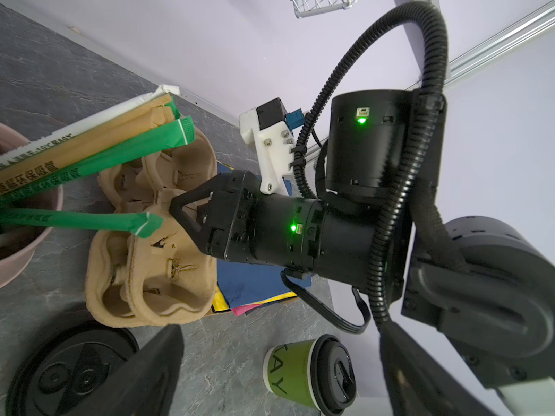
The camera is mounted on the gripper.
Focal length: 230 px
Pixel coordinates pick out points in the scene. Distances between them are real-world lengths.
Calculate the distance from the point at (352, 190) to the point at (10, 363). about 299 mm
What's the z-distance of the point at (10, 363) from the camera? about 191 mm
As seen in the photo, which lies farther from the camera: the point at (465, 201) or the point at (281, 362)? the point at (465, 201)
